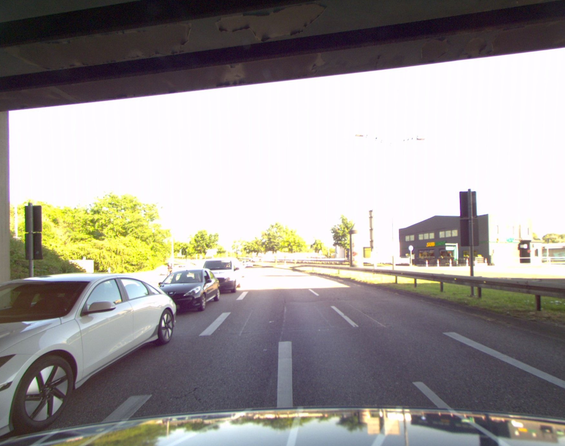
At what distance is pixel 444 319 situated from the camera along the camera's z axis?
6.95 m

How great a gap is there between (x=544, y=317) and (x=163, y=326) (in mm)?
8270

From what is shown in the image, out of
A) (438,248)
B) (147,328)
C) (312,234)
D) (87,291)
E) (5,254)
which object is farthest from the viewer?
(312,234)

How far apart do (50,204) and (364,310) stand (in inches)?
3561

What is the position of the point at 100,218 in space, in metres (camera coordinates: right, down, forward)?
(-34.11, -0.52, 58.48)

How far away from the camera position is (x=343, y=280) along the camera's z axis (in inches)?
804

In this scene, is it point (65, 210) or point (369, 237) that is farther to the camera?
point (65, 210)

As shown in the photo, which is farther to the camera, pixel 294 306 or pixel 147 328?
pixel 294 306

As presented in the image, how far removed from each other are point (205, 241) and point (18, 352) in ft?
176

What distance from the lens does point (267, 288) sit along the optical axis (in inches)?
687

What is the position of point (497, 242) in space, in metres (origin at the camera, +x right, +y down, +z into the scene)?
(30.61, 2.84, 39.48)

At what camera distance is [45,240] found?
44.7 metres

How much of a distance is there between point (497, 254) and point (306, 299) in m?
39.2

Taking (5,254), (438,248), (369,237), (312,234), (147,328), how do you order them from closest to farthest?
(147,328)
(5,254)
(369,237)
(438,248)
(312,234)

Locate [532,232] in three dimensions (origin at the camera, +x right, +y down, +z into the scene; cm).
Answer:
(3870, 146, 4277)

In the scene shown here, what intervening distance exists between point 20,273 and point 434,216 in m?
51.6

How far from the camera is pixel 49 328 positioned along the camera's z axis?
349 cm

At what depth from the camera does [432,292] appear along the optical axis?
425 inches

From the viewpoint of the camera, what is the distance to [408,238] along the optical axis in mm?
53968

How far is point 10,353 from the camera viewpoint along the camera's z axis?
2.79 metres

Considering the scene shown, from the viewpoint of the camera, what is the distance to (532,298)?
5810 millimetres

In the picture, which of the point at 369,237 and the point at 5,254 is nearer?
the point at 5,254

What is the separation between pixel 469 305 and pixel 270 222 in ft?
181
